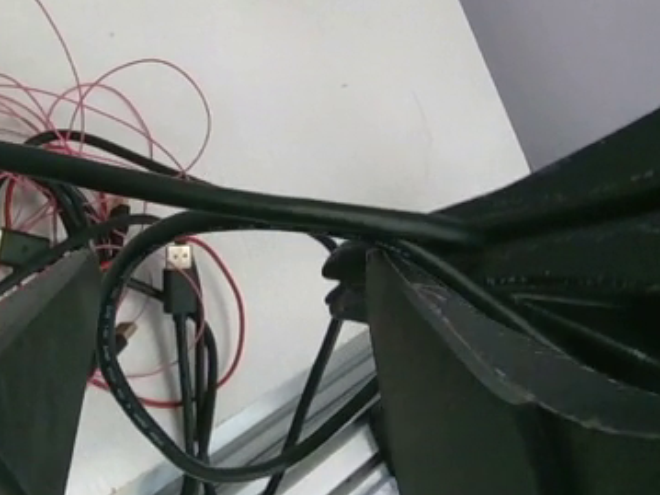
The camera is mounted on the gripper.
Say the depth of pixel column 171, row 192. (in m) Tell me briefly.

Pixel column 171, row 192 lies at roughly 0.135 m from the camera.

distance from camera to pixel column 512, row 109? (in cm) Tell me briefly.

In this image, the depth of pixel column 512, row 109 is roughly 83.1 cm.

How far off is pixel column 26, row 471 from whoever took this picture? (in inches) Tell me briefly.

From where the picture was taken, pixel column 26, row 471 is about 4.0 in away.

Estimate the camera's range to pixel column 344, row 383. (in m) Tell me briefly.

Pixel column 344, row 383 sits 0.536 m from the camera.

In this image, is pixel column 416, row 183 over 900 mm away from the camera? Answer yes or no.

no

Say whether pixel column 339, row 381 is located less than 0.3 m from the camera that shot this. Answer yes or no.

no

